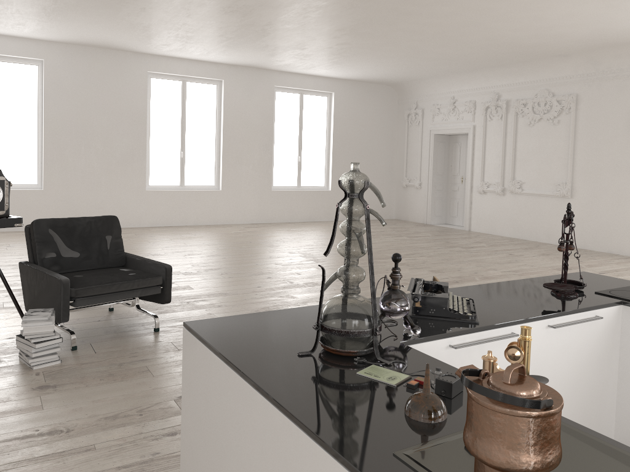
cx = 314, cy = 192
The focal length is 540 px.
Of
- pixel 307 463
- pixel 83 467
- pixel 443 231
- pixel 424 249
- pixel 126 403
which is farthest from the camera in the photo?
pixel 443 231

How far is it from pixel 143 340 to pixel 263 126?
9.40 metres

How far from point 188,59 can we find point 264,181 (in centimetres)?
342

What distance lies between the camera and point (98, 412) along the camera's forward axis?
3254 millimetres

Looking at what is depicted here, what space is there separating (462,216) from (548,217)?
302 centimetres

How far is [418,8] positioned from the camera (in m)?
7.87

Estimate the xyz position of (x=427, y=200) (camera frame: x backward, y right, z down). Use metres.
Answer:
(-14.63, 3.02, 0.20)

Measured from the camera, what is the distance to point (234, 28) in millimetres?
9389

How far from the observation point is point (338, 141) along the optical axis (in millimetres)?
14673

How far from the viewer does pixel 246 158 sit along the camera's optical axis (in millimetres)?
13321

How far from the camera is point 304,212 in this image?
46.8ft

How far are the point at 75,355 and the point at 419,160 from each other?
11.9 metres

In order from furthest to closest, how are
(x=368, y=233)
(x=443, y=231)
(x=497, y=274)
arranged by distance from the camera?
(x=443, y=231)
(x=497, y=274)
(x=368, y=233)

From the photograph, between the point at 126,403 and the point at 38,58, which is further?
the point at 38,58

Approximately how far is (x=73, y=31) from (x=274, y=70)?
16.3 feet

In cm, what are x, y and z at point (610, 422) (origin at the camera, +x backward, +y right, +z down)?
(-276, 150, 117)

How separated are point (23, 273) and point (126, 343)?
1.14 m

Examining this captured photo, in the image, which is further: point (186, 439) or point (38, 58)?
point (38, 58)

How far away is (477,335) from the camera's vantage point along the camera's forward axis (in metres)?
2.21

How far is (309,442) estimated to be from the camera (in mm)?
1317

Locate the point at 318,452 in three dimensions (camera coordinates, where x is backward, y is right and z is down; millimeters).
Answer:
(-1281, 9, 612)

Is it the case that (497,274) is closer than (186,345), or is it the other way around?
(186,345)

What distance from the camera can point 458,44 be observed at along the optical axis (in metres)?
10.1
